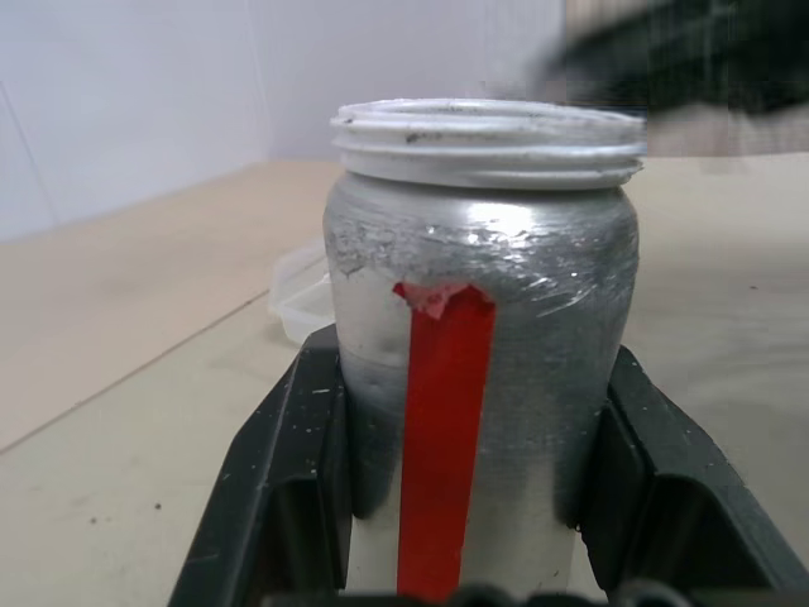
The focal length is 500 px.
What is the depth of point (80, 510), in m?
0.17
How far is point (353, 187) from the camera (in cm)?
6.3
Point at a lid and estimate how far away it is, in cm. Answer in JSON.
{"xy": [443, 142], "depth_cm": 5.6}
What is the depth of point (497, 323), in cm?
5.7
